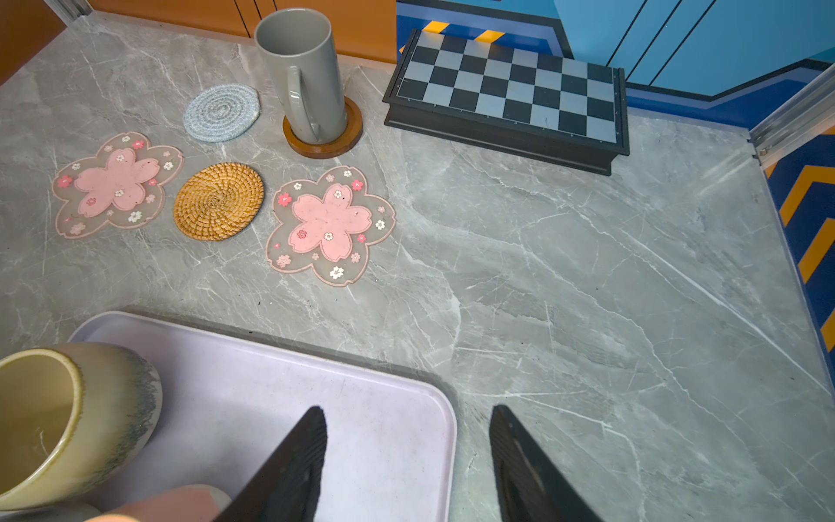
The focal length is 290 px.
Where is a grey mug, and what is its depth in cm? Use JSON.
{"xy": [294, 35], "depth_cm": 33.6}
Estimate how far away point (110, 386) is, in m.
0.21
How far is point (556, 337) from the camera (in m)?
0.31
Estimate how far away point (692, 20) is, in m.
0.37
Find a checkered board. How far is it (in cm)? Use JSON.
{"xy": [543, 91], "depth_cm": 40.2}
